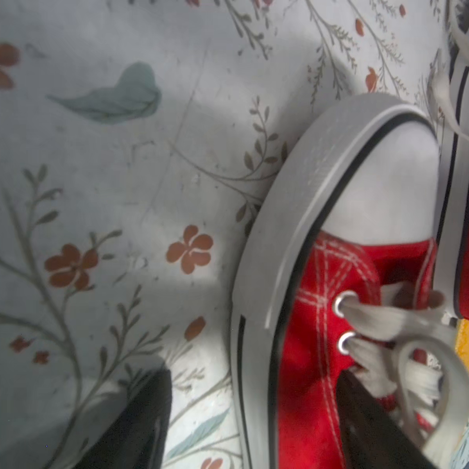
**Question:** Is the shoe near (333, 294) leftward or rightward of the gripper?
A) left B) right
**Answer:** B)

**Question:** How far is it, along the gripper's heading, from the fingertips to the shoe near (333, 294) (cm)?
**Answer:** 1.0 cm.

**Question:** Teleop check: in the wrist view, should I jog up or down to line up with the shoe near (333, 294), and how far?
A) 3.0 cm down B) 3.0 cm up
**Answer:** B)

